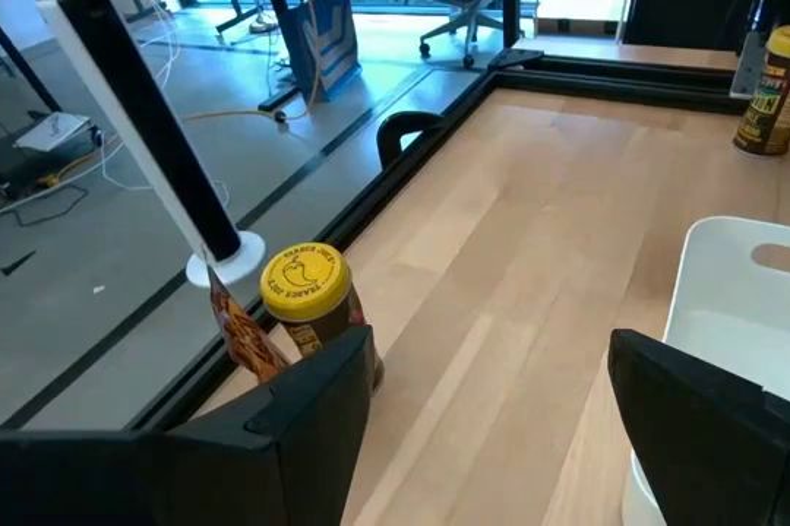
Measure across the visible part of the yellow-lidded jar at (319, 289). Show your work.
Physical span ≈ 4.6 cm
Opposite edges: (275, 315), (350, 271)
Apparent span = √((350 - 275)² + (315 - 271)²) = 87 px
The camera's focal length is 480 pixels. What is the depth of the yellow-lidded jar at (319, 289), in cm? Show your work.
Depth = focal length · physical span / apparent span = 480 · 4.6 / 87 = 25.4 cm
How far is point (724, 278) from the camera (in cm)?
31.6
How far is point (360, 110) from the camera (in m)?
2.556
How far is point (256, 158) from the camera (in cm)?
232.3
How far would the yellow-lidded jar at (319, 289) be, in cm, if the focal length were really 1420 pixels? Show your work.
Depth = focal length · physical span / apparent span = 1420 · 4.6 / 87 = 75.1 cm
